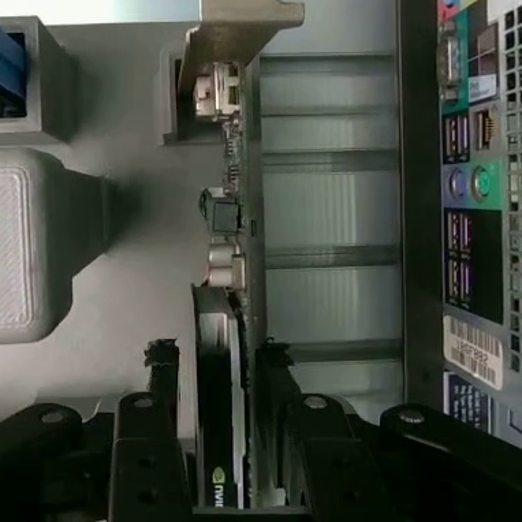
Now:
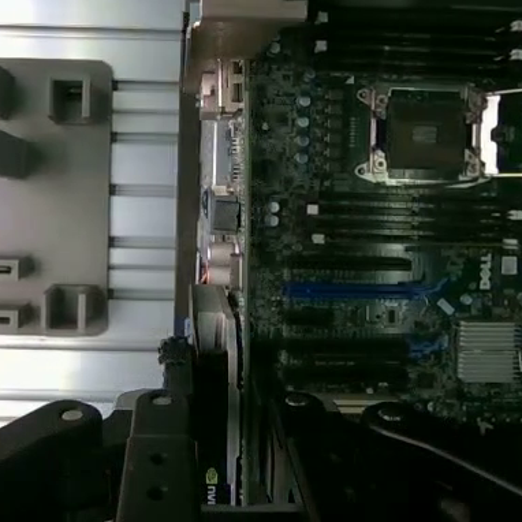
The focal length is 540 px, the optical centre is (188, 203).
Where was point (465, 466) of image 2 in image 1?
on the gripper
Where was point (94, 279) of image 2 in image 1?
hidden
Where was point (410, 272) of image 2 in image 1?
out of view
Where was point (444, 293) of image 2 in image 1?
out of view
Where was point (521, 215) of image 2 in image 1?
out of view
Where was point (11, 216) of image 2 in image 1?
[88, 321]
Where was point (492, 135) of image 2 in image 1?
out of view
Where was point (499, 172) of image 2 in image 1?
out of view
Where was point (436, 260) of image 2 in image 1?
out of view
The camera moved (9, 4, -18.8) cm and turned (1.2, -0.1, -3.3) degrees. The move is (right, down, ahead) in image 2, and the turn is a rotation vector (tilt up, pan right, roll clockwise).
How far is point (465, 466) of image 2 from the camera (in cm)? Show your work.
Match in image 1: it moves with the camera, so can't triangulate
Depth ≈ 8.5 cm
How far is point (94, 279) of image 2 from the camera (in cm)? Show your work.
Match in image 1: hidden, so can't triangulate
Depth ≈ 40.6 cm
